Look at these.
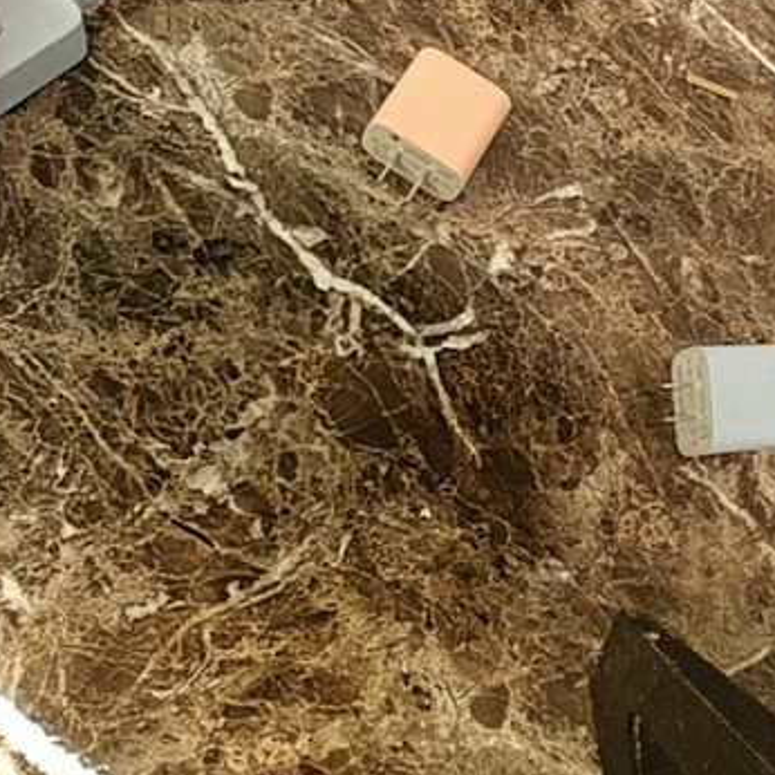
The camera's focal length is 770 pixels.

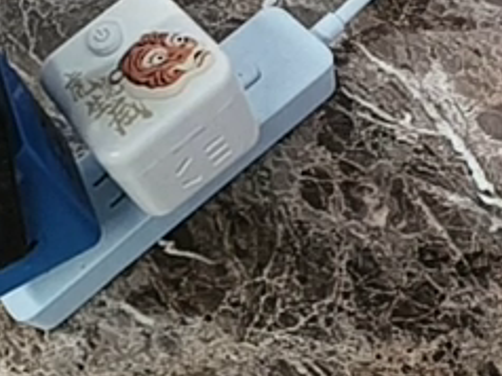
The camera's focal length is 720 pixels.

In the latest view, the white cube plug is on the left.
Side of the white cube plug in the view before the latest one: right.
